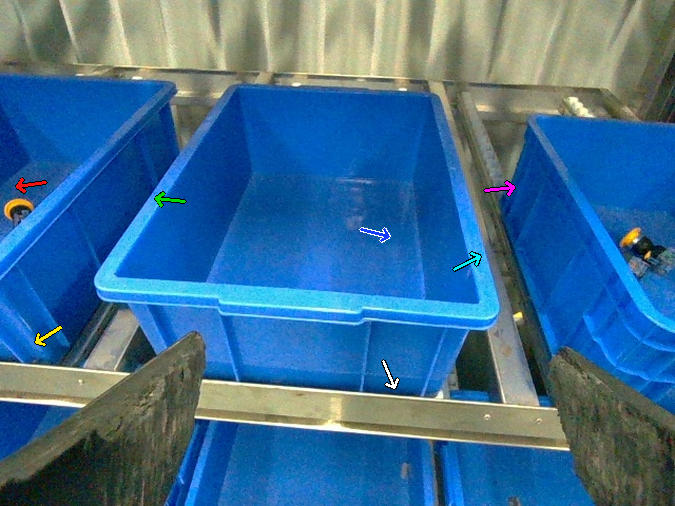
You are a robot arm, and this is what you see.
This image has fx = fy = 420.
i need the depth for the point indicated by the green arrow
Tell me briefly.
44.7 centimeters, roughly.
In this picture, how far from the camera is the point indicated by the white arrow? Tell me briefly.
I'd say 44.3 centimeters.
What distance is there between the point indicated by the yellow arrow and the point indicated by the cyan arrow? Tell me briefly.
Best guess: 45.6 centimeters.
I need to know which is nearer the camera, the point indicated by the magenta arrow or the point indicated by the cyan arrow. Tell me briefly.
Should be the point indicated by the cyan arrow.
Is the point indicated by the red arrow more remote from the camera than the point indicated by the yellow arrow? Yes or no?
Yes.
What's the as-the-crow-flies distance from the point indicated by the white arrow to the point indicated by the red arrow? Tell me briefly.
About 74.9 centimeters.
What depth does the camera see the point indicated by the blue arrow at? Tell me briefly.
The camera is 67.9 centimeters from the point indicated by the blue arrow.
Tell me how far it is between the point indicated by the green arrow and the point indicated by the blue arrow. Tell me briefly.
Roughly 36.1 centimeters in a straight line.
